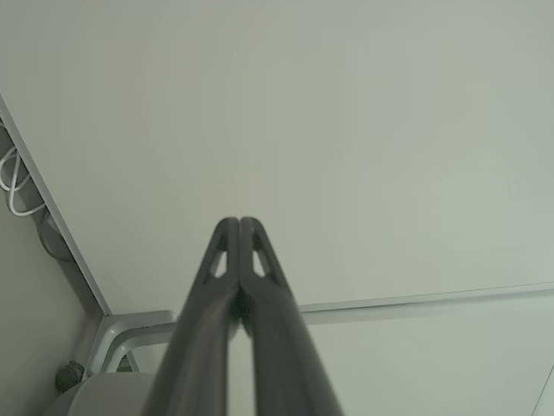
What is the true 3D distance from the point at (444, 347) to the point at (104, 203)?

about 0.922 m

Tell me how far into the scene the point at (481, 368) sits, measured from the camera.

about 1.066 m

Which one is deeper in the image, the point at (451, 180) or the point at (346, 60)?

the point at (451, 180)

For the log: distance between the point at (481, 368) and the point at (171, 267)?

about 0.905 m

